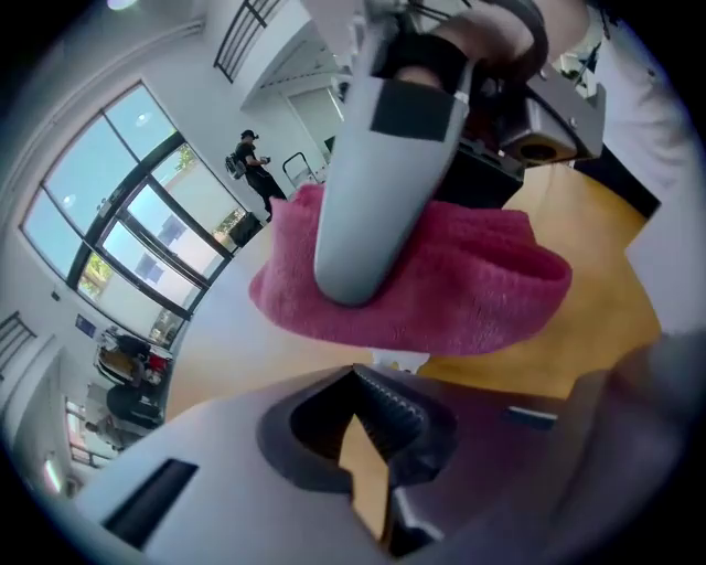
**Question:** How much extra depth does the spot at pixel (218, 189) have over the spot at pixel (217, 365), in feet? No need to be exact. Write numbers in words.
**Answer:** Seven feet.

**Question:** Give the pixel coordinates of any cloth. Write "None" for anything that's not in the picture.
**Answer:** (462, 288)

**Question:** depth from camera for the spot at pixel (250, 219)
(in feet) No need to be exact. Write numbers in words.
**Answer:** Nine feet.

